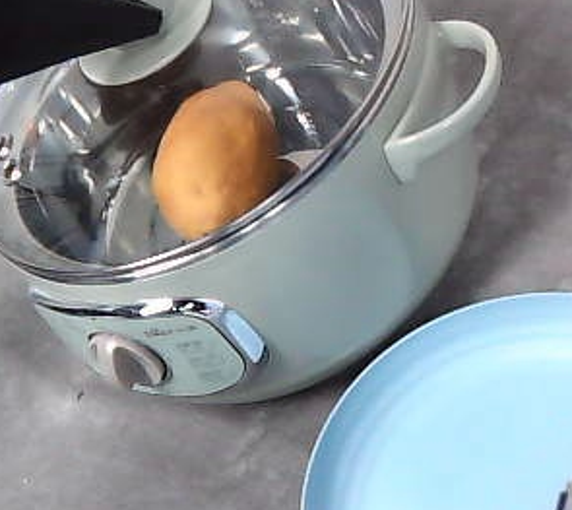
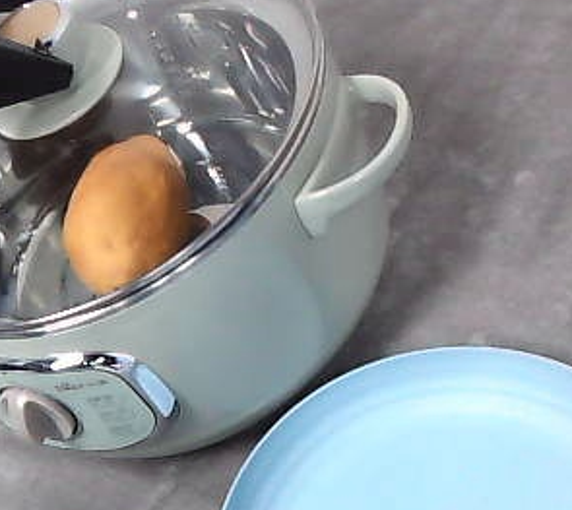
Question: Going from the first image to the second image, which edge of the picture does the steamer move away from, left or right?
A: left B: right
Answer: B

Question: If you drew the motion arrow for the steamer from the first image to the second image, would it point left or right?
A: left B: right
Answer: A

